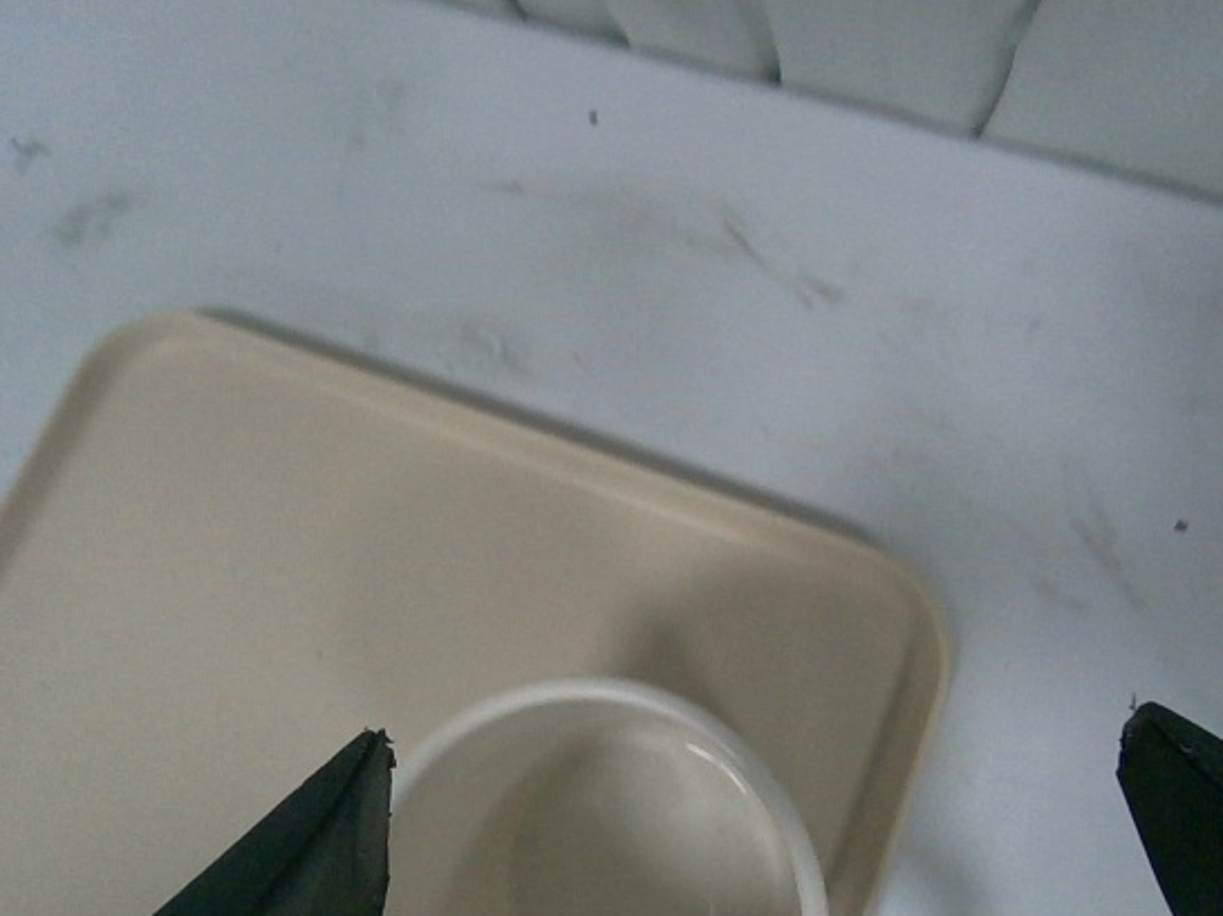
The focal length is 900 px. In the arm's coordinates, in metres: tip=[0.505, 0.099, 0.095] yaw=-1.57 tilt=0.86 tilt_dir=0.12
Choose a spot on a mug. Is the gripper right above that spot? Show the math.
Mug: pixel (608, 896)
Spot straight below the gripper: (736, 782)
Gap right in the picture ~ -0.039 m
Gap up in the picture ~ -0.026 m
Picture right, in the arm's axes = (cos(yaw), sin(yaw)) = (cos(-1.57), sin(-1.57)) = (0.001, -1.000)
Picture up, in the arm's axes = (-sin(yaw), cos(yaw)) = (1.000, 0.001)
Move = gap right * picture right + gap up * picture up = -0.039 * (0.001, -1.000) + (-0.026) * (1.000, 0.001) = (-0.026, 0.039) m
Goal = tip + move = (0.505, 0.099) + (-0.026, 0.039) = (0.479, 0.138) m
Length of the move = sqrt((-0.026)**2 + 0.039**2) = 0.047 m
Lined up (within 0.02 m)? 0.047 >= 0.02, so no
